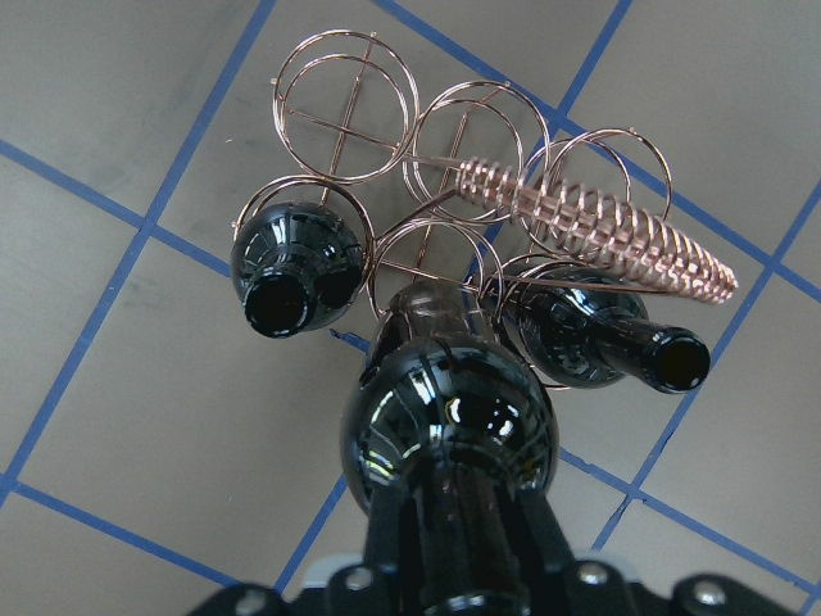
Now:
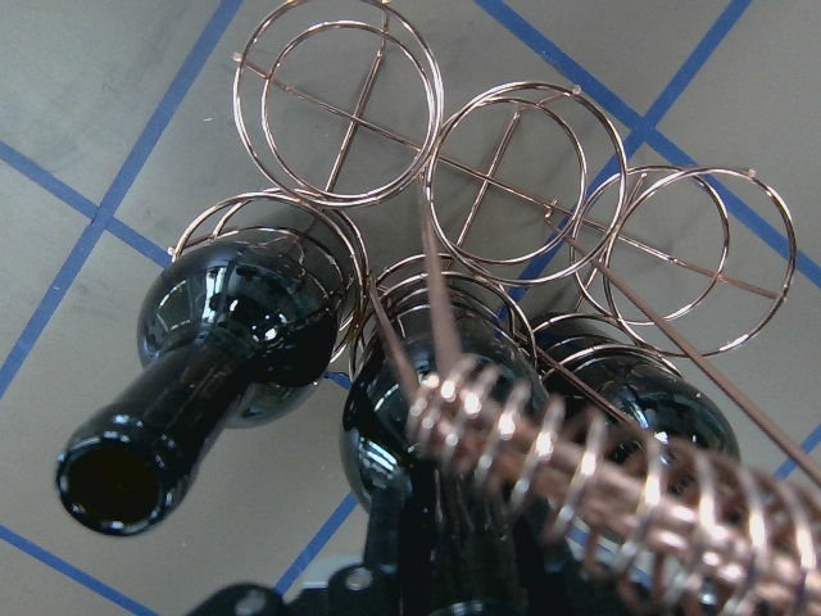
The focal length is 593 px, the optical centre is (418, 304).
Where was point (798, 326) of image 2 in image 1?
hidden
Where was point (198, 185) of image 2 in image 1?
[223, 193]
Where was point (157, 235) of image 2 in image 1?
[193, 236]
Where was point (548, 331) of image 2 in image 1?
[510, 267]
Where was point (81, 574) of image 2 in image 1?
[142, 538]
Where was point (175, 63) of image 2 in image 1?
[199, 100]
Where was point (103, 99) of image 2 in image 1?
[143, 132]
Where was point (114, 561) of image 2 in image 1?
[171, 522]
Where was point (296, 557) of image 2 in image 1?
[327, 496]
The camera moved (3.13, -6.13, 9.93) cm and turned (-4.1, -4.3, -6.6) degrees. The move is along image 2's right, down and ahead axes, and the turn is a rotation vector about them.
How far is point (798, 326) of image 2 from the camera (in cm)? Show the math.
Same point in image 1: hidden, so can't triangulate
Depth ≈ 38.9 cm
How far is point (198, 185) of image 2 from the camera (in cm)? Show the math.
Same point in image 1: (223, 193)
Lens distortion: small
Corrected for the turn = (223, 193) rotated by (4.1, 4.3, 6.6) degrees = (285, 132)
Disparity in x = 285 - 198 = 87 px
Pixels from centre = 285 - 418 = -133 px
Depth = (focal length × move right - pixels from centre × move ahead) / disparity = (593 × 3.13 - (-133) × 9.93) / 87 = (1856.09 - (-1320.69)) / 87 = 3176.78 / 87 = 36.5 cm
